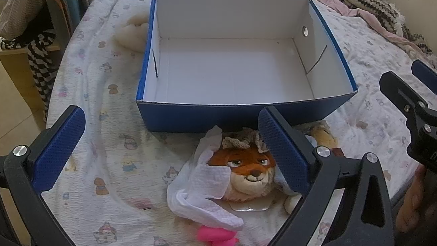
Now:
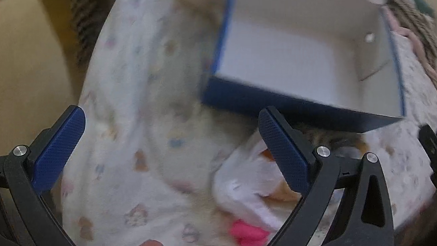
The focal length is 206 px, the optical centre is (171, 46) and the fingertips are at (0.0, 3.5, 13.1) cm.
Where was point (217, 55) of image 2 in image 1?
[139, 87]
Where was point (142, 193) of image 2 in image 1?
[107, 213]
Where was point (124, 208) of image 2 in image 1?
[92, 227]
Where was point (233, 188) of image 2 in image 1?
[183, 196]
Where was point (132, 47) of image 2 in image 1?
[82, 94]
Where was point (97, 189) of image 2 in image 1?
[66, 213]
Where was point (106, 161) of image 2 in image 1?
[70, 189]
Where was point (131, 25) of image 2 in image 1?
[79, 75]
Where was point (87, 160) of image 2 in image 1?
[56, 189]
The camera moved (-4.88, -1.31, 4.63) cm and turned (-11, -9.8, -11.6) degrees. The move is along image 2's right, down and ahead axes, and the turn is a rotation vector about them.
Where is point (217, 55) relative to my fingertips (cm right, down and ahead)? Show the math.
In image 1: (139, 87)
Lens distortion: small
Corrected for the turn = (139, 87) rotated by (11, 9.8, 11.6) degrees = (171, 43)
Disparity in x = 171 - 217 = -46 px
Pixels from centre = 171 - 171 = 0 px
Depth = (focal length * move right - pixels from centre * move ahead) / disparity = (206 * (-4.88) - 0 * 4.63) / (-46) = (-1005.28 - 0) / (-46) = -1005.28 / (-46) = 21.9 cm
Right of the camera = (x - centre x) * depth / focal length = (217 - 171) * 21.9 / 206 = 4.9 cm
Down from the camera = (y - centre y) * depth / focal length = (55 - 46) * 21.9 / 206 = 1.0 cm
Offset = (right, down, depth) - fingertips = (4.9, 1.0, 21.9) - (0.0, 3.5, 13.1) = (4.9, -2.5, 8.8) cm
Would the fingertips close on that exact spot? no
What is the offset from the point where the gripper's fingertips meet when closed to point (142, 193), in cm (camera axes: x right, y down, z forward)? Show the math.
In image 1: (107, 213)
Lens distortion: too large to triangulate
Depth by eye: about 18.6 cm
Right of the camera: about -3.2 cm
Down from the camera: about 16.5 cm
Offset = (right, down, depth) - fingertips = (-3.2, 16.5, 18.6) - (0.0, 3.5, 13.1) = (-3.2, 13.0, 5.5) cm
Would the fingertips close on that exact spot? no
